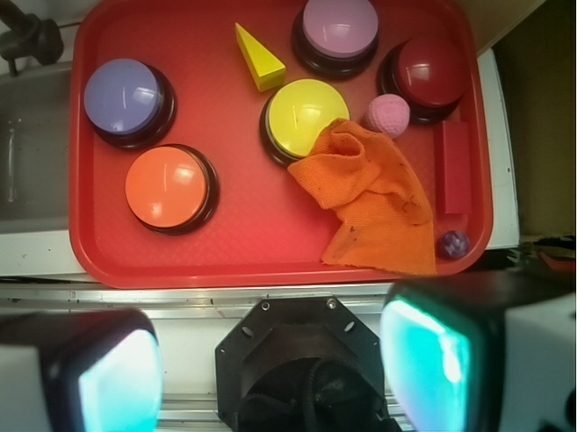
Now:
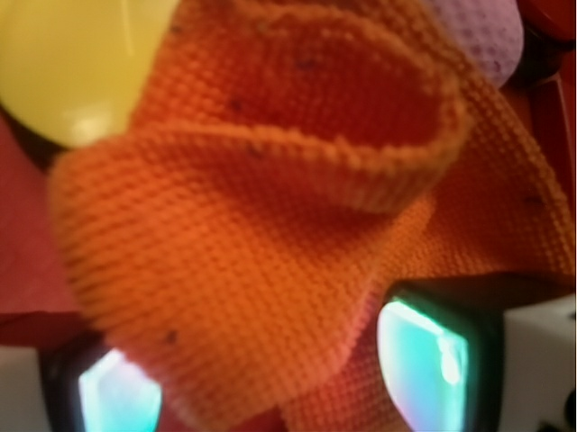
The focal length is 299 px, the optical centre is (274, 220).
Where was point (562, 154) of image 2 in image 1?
[441, 151]
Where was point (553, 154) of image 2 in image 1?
[439, 151]
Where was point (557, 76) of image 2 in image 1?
[445, 120]
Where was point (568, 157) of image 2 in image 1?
[443, 152]
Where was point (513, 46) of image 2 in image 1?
[401, 123]
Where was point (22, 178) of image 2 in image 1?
[264, 161]
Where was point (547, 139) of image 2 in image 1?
[438, 146]
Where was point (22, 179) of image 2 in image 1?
[264, 162]
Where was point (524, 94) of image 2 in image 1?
[432, 128]
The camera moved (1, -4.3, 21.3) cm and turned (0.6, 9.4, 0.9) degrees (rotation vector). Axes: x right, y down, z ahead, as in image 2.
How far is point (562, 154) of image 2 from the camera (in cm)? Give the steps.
In image 1: (441, 151)
Lens distortion: too large to triangulate
Depth ≈ 9.8 cm
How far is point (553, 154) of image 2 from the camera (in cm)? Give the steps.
In image 1: (439, 151)
Lens distortion: too large to triangulate
Depth ≈ 10.1 cm
